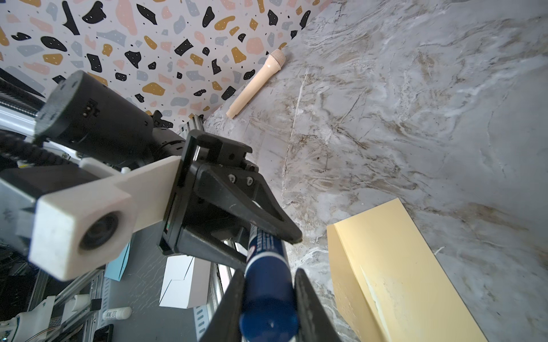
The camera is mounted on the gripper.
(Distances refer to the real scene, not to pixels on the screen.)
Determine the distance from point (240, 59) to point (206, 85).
About 146 mm.
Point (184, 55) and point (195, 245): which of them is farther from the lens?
My answer is point (184, 55).
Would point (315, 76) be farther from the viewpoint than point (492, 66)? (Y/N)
Y
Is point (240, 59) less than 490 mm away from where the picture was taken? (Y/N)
N
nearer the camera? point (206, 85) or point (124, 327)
Pretty sure it's point (124, 327).
